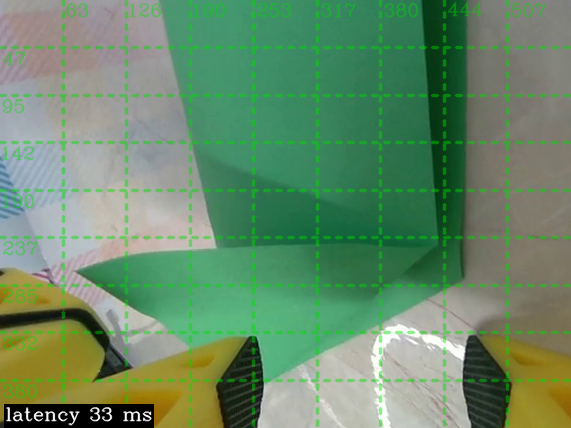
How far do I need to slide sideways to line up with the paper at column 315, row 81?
0.4 in to the left to line up with the paper at column 315, row 81.

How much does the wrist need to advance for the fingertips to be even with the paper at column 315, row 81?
1.1 in or so.

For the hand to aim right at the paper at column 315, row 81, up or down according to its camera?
Go up to aim at the paper at column 315, row 81.

